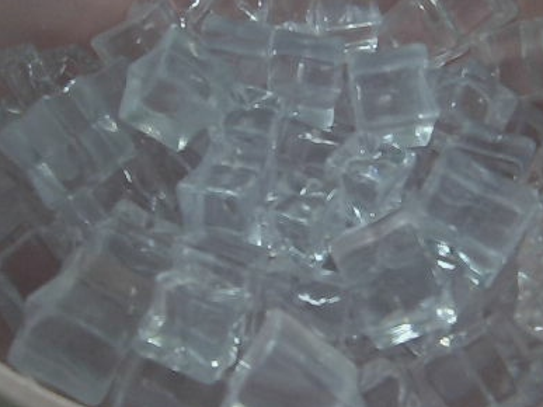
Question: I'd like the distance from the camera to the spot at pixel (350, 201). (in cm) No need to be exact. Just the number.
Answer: 17

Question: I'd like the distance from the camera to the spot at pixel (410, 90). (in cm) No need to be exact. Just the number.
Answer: 18

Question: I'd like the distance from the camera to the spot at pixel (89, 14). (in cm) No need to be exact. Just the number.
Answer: 21

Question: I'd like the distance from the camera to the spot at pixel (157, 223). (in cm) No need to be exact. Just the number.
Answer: 16

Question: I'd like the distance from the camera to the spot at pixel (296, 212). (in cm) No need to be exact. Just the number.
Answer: 17

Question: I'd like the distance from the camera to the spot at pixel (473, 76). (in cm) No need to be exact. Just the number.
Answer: 20

